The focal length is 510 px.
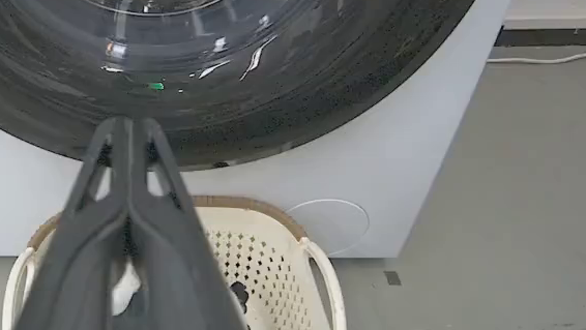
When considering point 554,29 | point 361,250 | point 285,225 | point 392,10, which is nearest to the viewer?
point 392,10

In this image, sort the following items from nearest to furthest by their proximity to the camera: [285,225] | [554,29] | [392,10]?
1. [392,10]
2. [285,225]
3. [554,29]

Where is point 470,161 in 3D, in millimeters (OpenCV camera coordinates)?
(275, -8, 927)

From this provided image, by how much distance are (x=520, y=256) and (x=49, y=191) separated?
2.076ft

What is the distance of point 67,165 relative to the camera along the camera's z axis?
0.512m

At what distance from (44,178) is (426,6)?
0.410 meters

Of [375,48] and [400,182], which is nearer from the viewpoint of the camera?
[375,48]

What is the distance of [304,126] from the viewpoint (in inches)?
18.33

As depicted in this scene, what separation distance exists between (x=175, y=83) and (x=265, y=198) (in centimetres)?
20.5

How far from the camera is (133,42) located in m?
0.452

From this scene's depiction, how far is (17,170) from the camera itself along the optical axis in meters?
0.504

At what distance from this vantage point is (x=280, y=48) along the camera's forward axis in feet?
1.434

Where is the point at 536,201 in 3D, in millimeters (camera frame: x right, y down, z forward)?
(350, 50, 883)

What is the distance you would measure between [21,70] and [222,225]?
0.289 m

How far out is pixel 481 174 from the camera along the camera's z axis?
2.983 feet

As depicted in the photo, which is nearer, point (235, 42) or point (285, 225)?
point (235, 42)

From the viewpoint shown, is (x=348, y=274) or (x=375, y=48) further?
(x=348, y=274)

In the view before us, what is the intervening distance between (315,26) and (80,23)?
0.214m

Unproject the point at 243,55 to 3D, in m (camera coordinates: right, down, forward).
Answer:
(-0.042, -0.096, 0.447)

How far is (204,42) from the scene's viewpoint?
0.458 metres

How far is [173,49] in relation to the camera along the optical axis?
1.497 ft

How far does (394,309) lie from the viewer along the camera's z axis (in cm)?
70.5

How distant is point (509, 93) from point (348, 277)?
1.852ft
